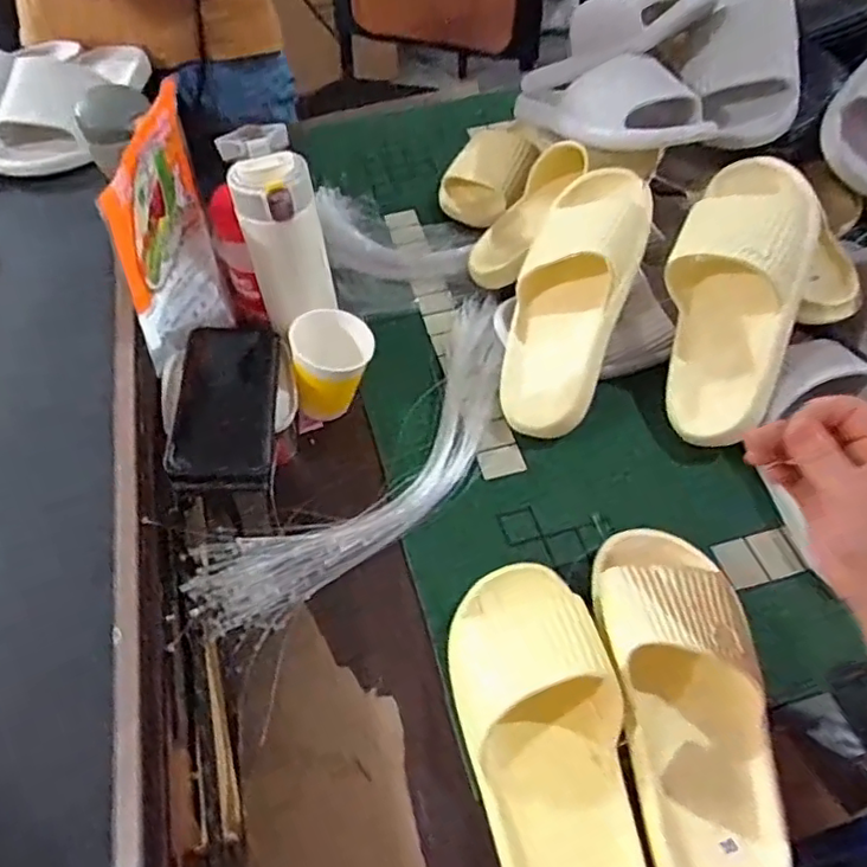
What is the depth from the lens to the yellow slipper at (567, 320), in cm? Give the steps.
Opposite edges: (618, 168), (520, 435)
Actual size across the view ≈ 25.8 cm
Size in pixels = √((618 − 520)² + (435 − 168)²) = 284 px
Focal length ≈ 690 px
Depth = focal length × actual size / size in pixels = 690 × 25.8 / 284 = 62.7 cm
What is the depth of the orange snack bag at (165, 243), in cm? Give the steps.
Opposite edges: (167, 78), (229, 327)
Actual size across the view ≈ 22.4 cm
Size in pixels = √((229 − 167)² + (327 − 78)²) = 257 px
Depth = focal length × actual size / size in pixels = 690 × 22.4 / 257 = 60.1 cm
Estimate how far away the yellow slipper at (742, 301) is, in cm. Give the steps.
Opposite edges: (774, 158), (686, 442)
Actual size across the view ≈ 25.8 cm
Size in pixels = √((774 − 686)² + (442 − 158)²) = 297 px
Depth = focal length × actual size / size in pixels = 690 × 25.8 / 297 = 59.9 cm
